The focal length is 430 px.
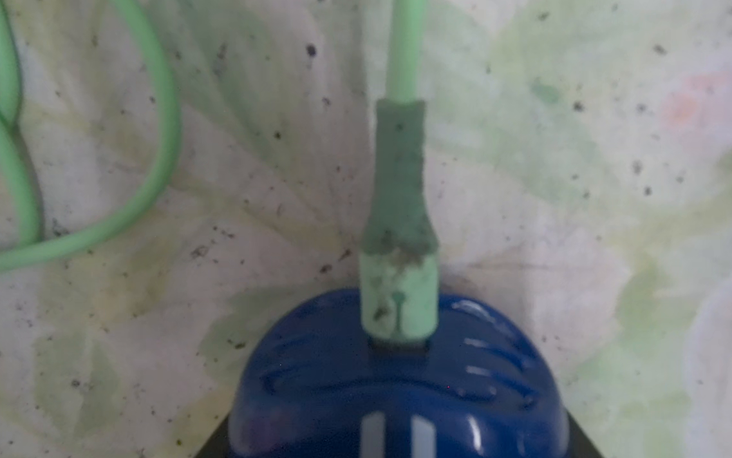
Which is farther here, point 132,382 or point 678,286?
point 132,382

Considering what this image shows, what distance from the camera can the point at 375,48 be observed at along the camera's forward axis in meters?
0.074

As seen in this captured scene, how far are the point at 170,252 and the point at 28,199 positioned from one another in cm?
3.2

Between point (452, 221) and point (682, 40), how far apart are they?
0.049 metres

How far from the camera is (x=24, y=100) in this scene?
9.2 cm

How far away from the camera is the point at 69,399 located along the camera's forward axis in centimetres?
12.8

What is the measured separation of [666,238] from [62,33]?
12.0 centimetres

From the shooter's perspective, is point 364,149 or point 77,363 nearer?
point 364,149

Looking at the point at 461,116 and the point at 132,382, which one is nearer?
the point at 461,116

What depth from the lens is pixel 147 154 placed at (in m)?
0.091

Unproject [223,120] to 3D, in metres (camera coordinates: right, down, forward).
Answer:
(-0.027, -0.020, 0.085)

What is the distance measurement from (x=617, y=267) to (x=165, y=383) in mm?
109

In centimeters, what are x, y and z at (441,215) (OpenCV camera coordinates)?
(1.5, -0.3, 8.5)

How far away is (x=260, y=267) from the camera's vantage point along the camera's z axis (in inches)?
3.85

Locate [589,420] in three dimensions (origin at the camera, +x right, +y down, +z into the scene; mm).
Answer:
(51, 40, 99)

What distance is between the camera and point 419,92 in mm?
75

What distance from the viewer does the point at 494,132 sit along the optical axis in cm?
7.6

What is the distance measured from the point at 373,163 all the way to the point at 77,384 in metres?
0.099

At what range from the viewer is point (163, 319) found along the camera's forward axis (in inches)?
4.30

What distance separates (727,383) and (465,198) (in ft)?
0.221

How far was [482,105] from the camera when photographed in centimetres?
7.4
